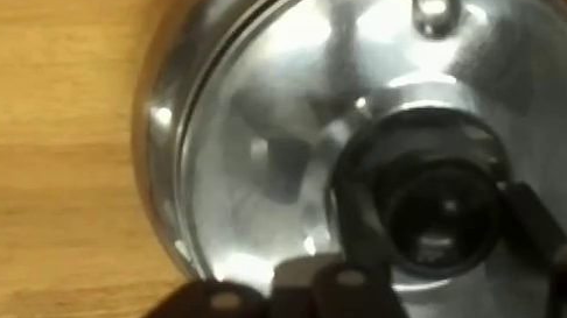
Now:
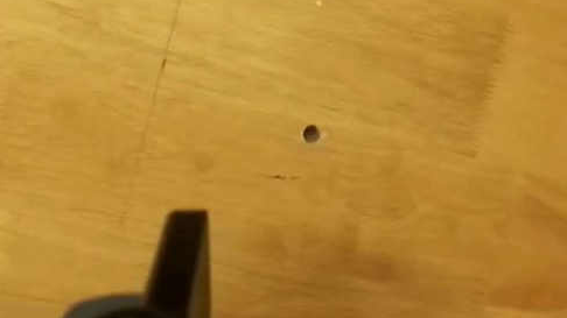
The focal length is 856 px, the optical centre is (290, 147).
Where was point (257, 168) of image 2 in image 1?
out of view
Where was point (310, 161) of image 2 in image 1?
out of view
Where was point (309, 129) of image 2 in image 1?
out of view
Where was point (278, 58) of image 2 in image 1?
out of view
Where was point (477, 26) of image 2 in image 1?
out of view
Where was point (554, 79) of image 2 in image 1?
out of view
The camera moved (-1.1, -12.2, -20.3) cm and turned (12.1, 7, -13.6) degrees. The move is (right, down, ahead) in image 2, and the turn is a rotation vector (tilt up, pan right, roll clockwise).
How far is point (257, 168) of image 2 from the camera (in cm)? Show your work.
In image 1: out of view, so can't triangulate
Depth by eye ≈ 42.0 cm
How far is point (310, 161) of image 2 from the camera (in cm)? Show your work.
In image 1: out of view, so can't triangulate
Depth by eye ≈ 42.4 cm
